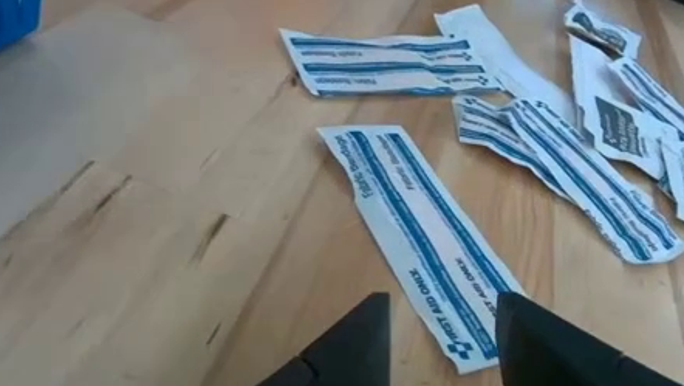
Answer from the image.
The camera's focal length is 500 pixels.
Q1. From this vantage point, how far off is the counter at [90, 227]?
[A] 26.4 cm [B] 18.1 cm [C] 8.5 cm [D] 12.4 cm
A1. [D]

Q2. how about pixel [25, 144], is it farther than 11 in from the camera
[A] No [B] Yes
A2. [A]

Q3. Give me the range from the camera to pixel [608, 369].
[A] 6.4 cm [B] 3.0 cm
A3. [A]

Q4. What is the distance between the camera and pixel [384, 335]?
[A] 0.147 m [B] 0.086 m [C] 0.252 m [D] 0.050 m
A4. [B]

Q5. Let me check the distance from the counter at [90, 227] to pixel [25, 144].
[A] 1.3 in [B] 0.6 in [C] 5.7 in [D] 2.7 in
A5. [A]

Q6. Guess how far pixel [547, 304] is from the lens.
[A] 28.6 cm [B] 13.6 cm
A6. [B]

